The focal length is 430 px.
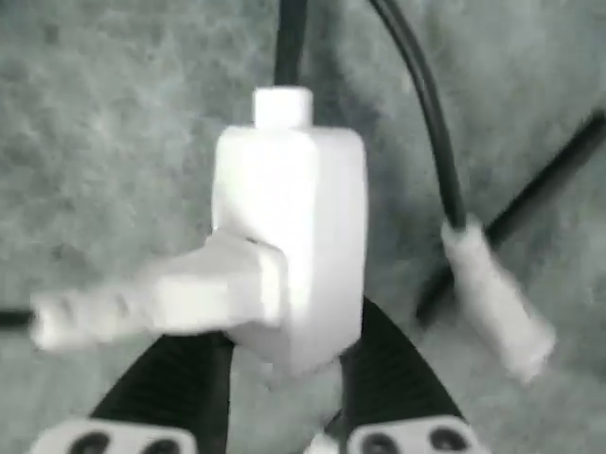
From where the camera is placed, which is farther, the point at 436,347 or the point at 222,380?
the point at 436,347

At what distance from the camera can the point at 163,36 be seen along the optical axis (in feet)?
0.281

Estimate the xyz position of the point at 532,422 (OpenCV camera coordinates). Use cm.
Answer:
(6.8, 6.0, 13.3)

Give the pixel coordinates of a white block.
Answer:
(294, 209)

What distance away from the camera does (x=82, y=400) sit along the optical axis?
0.445ft

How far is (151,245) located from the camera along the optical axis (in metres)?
0.108

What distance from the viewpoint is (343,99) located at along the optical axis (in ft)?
0.295

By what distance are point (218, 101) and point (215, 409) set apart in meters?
0.063

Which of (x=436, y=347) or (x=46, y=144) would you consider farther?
(x=436, y=347)

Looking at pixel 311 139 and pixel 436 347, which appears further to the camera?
pixel 436 347

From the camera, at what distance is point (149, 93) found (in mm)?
91

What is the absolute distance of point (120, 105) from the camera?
9.2cm

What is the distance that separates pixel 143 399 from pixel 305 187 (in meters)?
0.051

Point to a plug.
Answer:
(162,294)

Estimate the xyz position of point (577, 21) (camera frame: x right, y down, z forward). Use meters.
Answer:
(0.051, -0.040, 0.082)

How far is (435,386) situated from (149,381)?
57 millimetres

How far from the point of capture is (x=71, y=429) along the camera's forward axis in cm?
7.0

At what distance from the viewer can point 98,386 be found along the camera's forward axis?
0.434 ft
